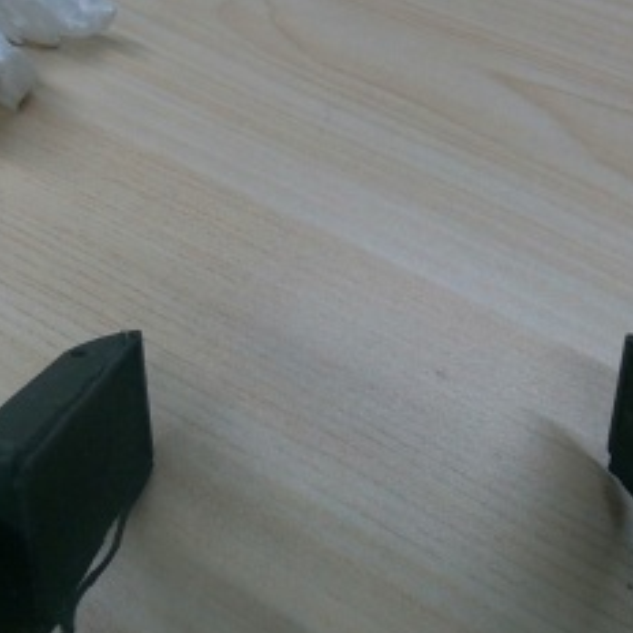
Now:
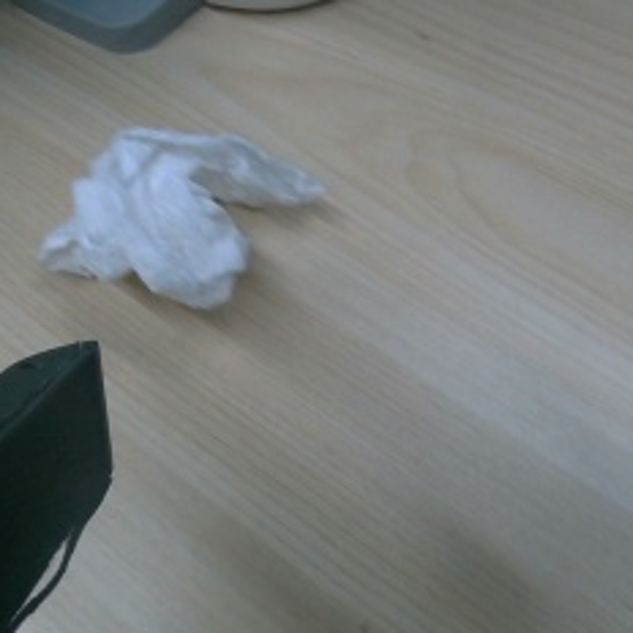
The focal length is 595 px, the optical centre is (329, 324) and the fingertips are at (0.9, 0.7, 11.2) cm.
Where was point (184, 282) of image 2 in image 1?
out of view
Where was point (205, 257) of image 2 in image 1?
out of view
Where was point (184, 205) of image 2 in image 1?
out of view
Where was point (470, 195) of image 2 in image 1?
[284, 26]
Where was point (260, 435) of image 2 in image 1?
[37, 248]
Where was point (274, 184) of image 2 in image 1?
[54, 1]
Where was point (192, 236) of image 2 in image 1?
out of view
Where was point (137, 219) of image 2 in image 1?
out of view
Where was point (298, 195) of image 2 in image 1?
[84, 16]
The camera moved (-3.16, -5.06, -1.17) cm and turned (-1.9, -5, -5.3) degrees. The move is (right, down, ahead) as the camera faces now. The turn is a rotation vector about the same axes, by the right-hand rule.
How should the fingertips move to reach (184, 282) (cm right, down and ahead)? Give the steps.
Match in image 1: out of view, so can't triangulate
Depth ≈ 13.3 cm
Right of the camera = (x − centre x) × depth / focal length = (184 − 329) × 13.3 / 595 = -3.2 cm
Down from the camera = (y − centre y) × depth / focal length = (282 − 324) × 13.3 / 595 = -0.9 cm
Offset = (right, down, depth) − fingertips = (-3.2, -0.9, 13.3) − (0.9, 0.7, 11.2) = (-4.1, -1.6, 2.1) cm
Between the fingers? no
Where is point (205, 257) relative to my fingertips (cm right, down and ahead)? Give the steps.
Match in image 1: out of view, so can't triangulate
Depth ≈ 13.6 cm
Right of the camera = (x − centre x) × depth / focal length = (205 − 329) × 13.6 / 595 = -2.8 cm
Down from the camera = (y − centre y) × depth / focal length = (257 − 324) × 13.6 / 595 = -1.5 cm
Offset = (right, down, depth) − fingertips = (-2.8, -1.5, 13.6) − (0.9, 0.7, 11.2) = (-3.7, -2.2, 2.4) cm
Between the fingers? no
